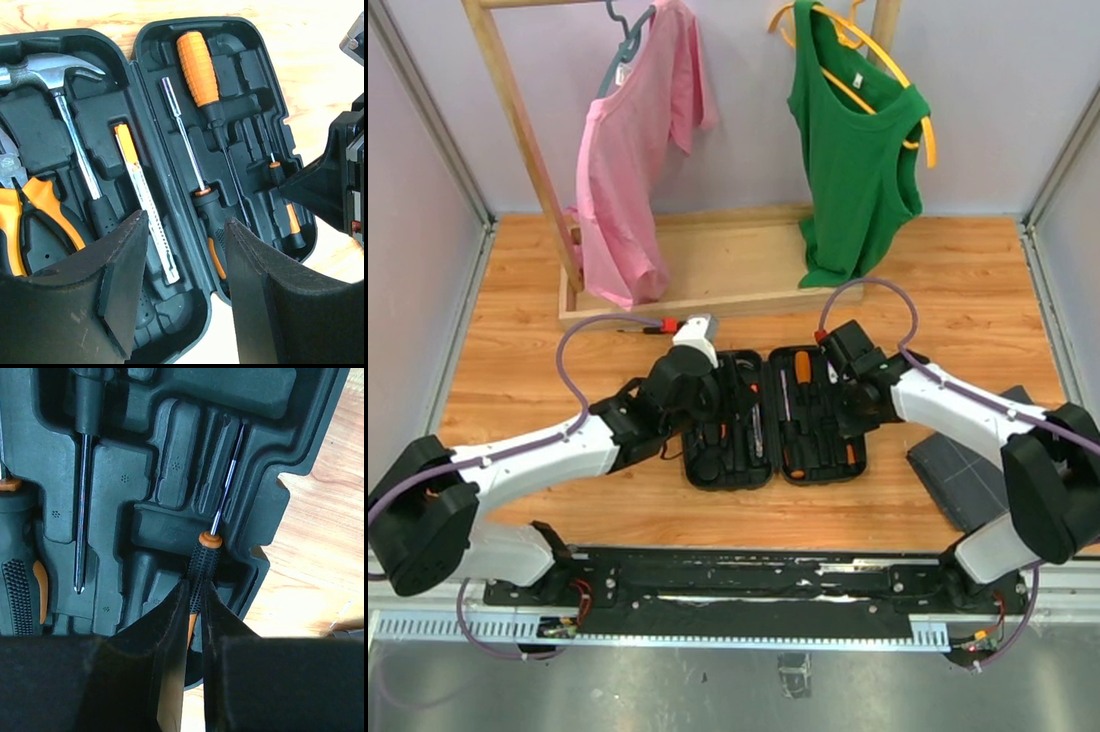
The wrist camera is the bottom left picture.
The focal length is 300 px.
[request] how far to the small screwdriver at (x=205, y=562) from the fingertips
Answer in m.
[reply] 0.016 metres
